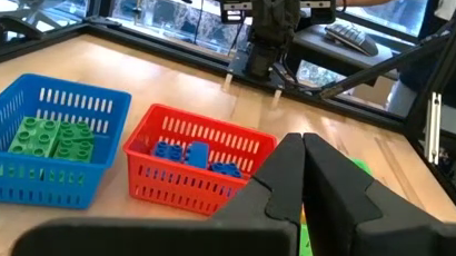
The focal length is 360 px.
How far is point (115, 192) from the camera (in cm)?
35.0
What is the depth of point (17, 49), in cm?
53.8
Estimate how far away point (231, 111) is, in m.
0.618
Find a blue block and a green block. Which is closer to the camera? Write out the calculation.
Blue block: pixel (197, 150), depth ≈ 39.9 cm
Green block: pixel (35, 140), depth ≈ 33.7 cm
Comparison: 33.7 < 39.9
Closer: green block
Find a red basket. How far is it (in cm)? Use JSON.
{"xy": [180, 185], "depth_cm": 34.2}
